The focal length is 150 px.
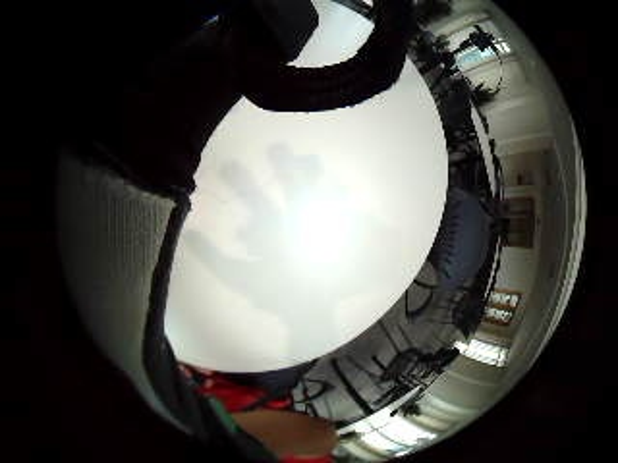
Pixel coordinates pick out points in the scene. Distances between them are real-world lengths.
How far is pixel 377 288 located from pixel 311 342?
138 mm

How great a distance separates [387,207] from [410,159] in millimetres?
125

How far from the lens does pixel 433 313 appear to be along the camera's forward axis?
1772 mm

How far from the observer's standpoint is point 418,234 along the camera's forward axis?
26.4cm

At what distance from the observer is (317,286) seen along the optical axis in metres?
0.185

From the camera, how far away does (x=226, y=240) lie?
15.2 cm

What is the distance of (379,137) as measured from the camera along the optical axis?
21.0cm

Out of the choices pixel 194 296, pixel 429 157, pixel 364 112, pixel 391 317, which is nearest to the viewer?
pixel 194 296

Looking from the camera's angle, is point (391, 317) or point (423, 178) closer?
point (423, 178)

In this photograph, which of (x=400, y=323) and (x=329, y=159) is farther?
(x=400, y=323)

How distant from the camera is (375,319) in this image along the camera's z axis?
22.6 cm

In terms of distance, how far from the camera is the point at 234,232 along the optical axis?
0.506 ft

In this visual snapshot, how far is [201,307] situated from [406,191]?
37.3 cm

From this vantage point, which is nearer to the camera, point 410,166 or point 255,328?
point 255,328

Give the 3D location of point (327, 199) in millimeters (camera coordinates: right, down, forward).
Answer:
(18, -30, 190)

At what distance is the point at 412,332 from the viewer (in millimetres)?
1690

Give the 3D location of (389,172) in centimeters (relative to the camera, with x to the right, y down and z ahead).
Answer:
(12.8, -8.6, 22.4)

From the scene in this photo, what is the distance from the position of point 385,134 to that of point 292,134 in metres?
0.166

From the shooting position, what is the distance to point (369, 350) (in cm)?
127.7

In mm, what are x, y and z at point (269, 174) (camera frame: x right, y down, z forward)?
(-52, -57, 162)

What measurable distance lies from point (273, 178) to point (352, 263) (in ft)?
0.517

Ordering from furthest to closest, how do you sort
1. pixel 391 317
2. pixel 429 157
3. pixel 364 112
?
1. pixel 391 317
2. pixel 429 157
3. pixel 364 112

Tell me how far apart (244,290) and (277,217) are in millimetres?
98
